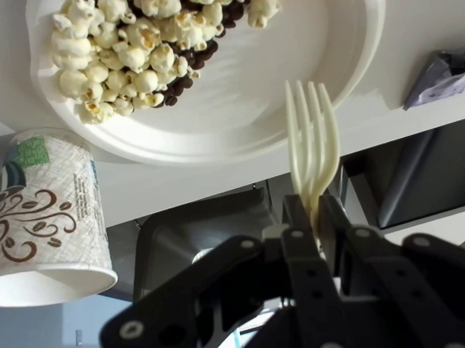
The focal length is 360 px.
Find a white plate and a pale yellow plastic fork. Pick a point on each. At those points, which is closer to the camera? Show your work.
White plate: at (249, 87), depth ≈ 28.0 cm
Pale yellow plastic fork: at (313, 144), depth ≈ 17.5 cm
Comparison: 17.5 < 28.0
Closer to the camera: pale yellow plastic fork
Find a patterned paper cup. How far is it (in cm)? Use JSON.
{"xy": [46, 208], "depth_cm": 23.1}
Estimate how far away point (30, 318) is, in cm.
240.0
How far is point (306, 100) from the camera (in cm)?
18.4
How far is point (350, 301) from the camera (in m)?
0.09
